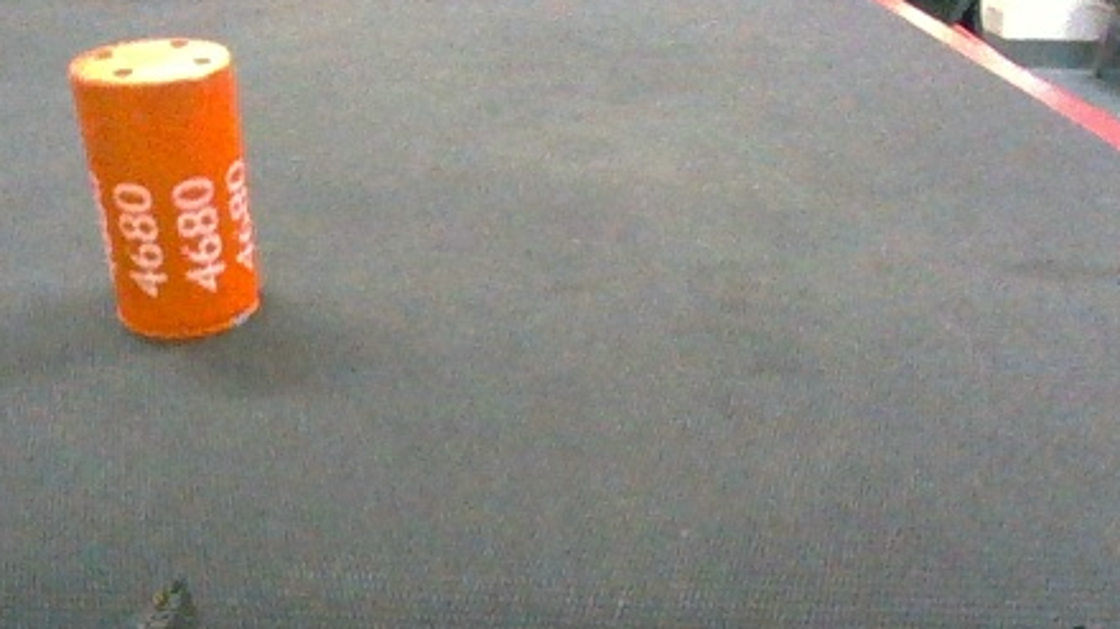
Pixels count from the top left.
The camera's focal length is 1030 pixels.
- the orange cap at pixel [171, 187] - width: 4 cm
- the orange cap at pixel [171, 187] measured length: 9 cm
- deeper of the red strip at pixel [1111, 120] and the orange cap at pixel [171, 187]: the red strip
